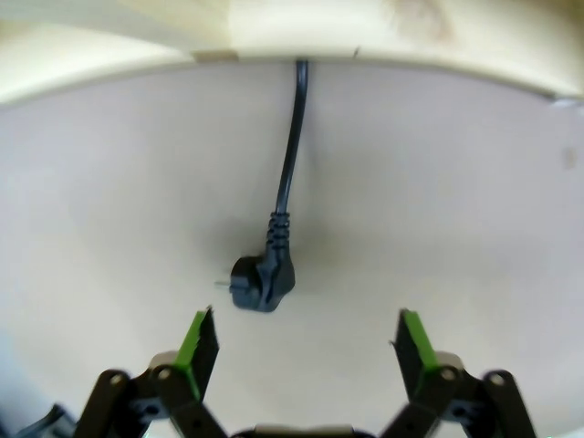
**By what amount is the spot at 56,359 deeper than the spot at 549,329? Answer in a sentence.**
Compared with the spot at 549,329, the spot at 56,359 is farther from the lens by 8.4 cm.

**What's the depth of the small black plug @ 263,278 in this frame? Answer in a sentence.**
In this image, the depth of the small black plug @ 263,278 is roughly 20.3 cm.

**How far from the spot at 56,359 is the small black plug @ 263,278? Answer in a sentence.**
Measured point to point, the small black plug @ 263,278 and the spot at 56,359 are 32.1 cm apart.

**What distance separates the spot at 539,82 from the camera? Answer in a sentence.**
The camera sees the spot at 539,82 at a depth of 11.4 cm.

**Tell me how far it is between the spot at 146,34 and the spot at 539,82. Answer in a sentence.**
The real-world distance between the spot at 146,34 and the spot at 539,82 is approximately 16.4 cm.

